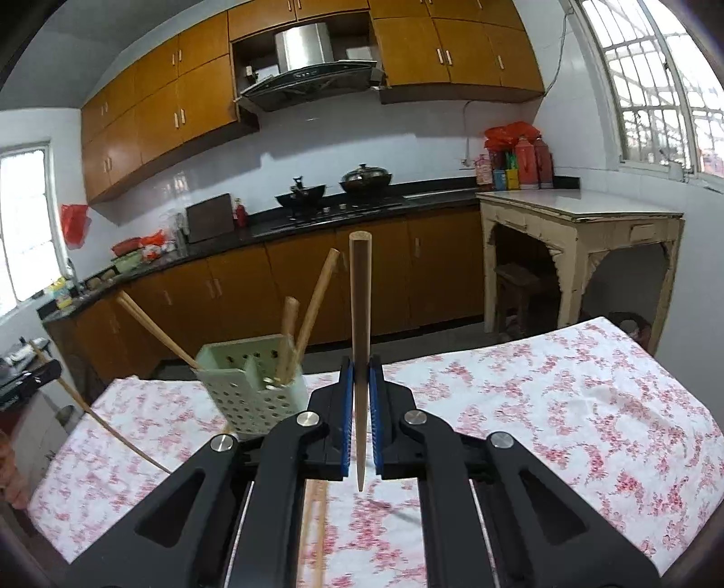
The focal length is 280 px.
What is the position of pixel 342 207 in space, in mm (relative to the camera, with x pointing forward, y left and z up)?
(1583, 111, 508)

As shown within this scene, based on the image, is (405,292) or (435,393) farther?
(405,292)

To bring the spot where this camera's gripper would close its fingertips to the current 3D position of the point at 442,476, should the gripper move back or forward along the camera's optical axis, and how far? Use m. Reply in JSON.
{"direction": "back", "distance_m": 0.077}

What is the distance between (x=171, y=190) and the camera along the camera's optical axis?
5.878 feet

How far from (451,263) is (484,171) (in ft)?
2.71

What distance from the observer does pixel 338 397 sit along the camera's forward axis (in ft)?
0.29

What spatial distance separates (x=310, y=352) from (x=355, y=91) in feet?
5.94

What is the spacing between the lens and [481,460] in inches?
2.40

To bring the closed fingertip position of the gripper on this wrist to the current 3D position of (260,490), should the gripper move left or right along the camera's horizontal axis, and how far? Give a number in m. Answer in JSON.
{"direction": "left", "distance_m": 0.023}

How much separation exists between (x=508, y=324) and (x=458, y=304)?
1.076 ft

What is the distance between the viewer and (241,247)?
142.2 centimetres

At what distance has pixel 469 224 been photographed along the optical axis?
54.97 inches

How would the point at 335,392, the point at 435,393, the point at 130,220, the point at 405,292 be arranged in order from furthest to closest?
the point at 130,220 > the point at 405,292 > the point at 435,393 > the point at 335,392

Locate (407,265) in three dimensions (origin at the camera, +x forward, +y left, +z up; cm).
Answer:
(148.8, -24.4, 15.5)

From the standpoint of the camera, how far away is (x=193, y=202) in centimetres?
184.4

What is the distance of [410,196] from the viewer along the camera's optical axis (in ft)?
5.88

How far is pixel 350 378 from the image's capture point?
10.3 cm

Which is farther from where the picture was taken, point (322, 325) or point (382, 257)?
point (322, 325)

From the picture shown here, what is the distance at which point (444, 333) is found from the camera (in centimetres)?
163.0

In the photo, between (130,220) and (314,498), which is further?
(130,220)

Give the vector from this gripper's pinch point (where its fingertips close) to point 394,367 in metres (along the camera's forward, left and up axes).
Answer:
(0.343, -0.056, -0.091)

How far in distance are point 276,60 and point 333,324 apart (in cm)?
197.2

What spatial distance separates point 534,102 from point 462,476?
234.3 centimetres

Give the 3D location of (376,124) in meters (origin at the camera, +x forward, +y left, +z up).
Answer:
(1.689, -0.102, 1.184)

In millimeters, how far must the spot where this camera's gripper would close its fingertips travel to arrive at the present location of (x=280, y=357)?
249

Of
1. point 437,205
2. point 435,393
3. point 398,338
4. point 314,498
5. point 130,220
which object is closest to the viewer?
point 314,498

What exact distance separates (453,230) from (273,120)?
1.46 metres
